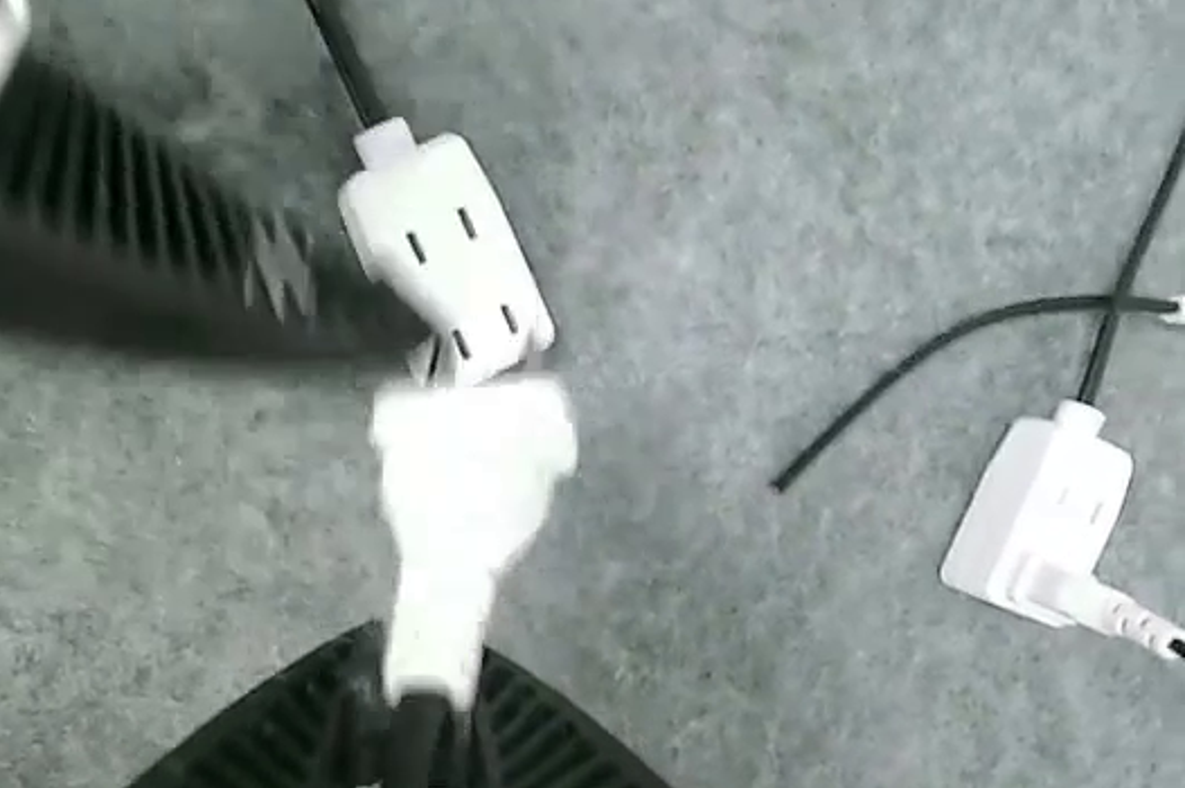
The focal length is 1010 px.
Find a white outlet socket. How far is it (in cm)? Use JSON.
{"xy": [447, 257], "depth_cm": 20.2}
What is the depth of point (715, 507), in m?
0.244
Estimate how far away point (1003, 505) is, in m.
0.250
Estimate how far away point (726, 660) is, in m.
0.250
